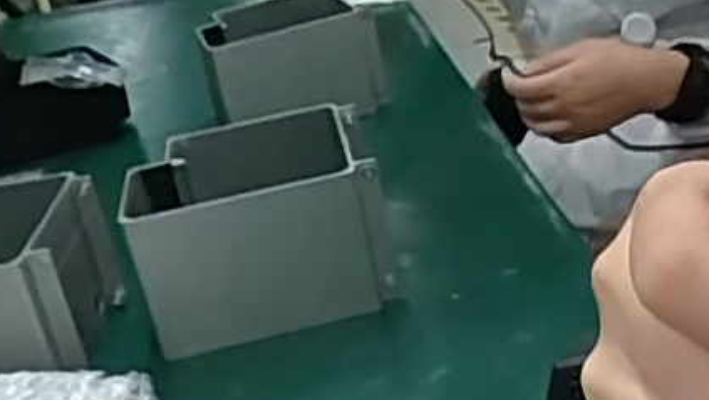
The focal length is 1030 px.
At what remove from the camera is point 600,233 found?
38.33 inches

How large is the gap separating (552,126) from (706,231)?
74.0cm

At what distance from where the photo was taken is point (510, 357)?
597 mm

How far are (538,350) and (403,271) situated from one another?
13.2cm

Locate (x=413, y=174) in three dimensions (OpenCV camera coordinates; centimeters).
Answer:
(4.8, -2.1, 84.2)

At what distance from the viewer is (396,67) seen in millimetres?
1049

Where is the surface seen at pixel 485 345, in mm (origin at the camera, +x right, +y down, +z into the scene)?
(78, 86, 613)

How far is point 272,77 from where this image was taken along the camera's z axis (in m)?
0.970

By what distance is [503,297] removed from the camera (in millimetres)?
655

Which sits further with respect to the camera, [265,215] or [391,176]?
[391,176]

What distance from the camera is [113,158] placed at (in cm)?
104.5

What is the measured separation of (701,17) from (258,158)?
495mm

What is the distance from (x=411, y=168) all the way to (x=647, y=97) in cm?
20.9

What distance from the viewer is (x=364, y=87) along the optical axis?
99.6 cm

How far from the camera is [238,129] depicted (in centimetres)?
73.6

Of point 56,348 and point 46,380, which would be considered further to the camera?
point 56,348

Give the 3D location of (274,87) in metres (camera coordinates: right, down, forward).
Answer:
(-0.076, -0.107, 0.977)

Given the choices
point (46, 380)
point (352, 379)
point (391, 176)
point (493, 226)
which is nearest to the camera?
point (46, 380)

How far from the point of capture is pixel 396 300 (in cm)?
68.0

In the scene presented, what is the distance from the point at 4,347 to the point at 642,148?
0.614m

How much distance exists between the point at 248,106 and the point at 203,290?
0.370 metres

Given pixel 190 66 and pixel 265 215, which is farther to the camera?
pixel 190 66

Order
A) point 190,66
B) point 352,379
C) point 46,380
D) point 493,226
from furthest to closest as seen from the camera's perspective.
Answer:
1. point 190,66
2. point 493,226
3. point 352,379
4. point 46,380
